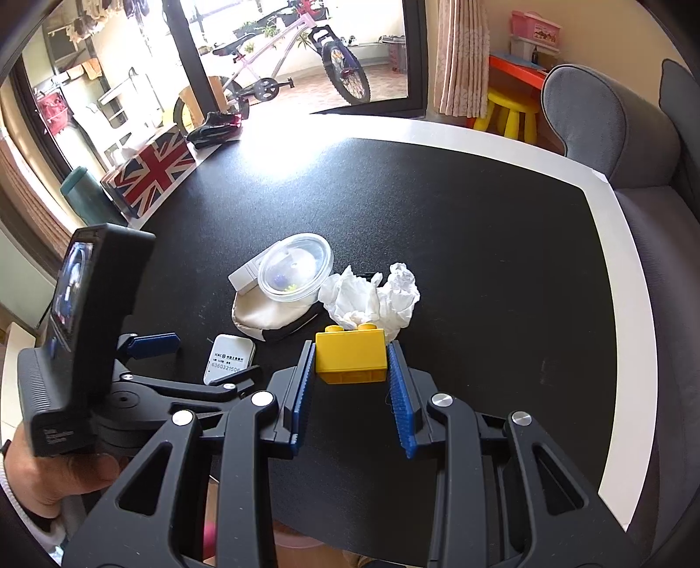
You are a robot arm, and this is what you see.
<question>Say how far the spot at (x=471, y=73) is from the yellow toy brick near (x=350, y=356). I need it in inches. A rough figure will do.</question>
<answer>51 inches</answer>
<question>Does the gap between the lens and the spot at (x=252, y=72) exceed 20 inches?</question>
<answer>yep</answer>
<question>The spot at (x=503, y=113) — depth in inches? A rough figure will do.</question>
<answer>37 inches</answer>
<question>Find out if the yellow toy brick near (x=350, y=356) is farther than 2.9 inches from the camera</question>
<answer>yep</answer>
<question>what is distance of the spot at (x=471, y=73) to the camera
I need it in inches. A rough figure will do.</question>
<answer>32 inches</answer>
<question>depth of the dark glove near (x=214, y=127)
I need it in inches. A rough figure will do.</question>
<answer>17 inches</answer>
